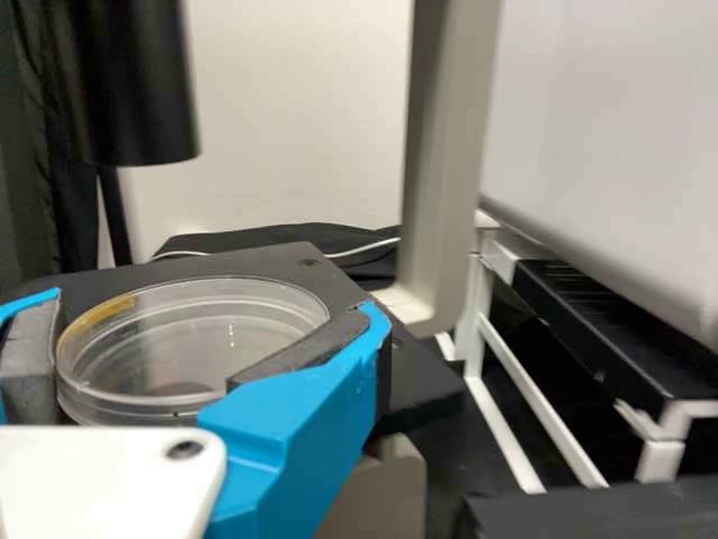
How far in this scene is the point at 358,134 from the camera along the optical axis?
2.581ft

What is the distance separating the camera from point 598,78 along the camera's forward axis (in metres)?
0.263

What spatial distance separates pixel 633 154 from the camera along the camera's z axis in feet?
0.801

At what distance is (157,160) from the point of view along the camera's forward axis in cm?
17.1

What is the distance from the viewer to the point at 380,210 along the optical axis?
2.752ft

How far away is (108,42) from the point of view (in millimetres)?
151

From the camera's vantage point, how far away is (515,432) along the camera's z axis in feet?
1.322

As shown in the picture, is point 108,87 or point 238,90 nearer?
point 108,87

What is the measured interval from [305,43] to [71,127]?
0.623 m

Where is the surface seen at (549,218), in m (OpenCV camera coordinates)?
(0.122, -0.030, 0.319)

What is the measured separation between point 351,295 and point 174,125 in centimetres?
11.2

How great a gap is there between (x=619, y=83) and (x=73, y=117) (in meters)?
0.240

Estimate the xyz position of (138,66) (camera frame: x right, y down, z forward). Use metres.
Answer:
(-0.067, -0.061, 0.157)

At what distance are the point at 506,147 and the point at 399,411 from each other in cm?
25.7

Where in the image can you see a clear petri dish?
[192,343]

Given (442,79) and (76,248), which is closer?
(442,79)

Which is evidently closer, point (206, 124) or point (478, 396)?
point (478, 396)

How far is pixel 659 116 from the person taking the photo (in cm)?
22.6
